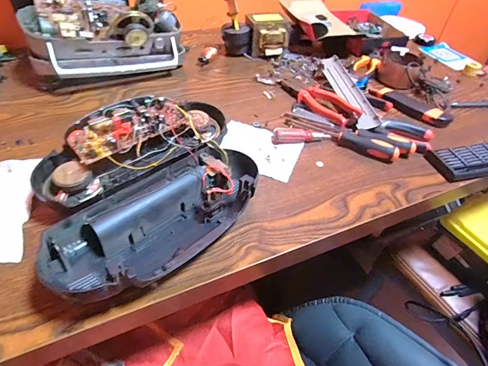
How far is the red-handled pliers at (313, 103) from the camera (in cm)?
62.0
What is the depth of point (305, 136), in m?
0.528
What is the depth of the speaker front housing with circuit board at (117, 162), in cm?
44.8
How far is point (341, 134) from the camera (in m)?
0.537
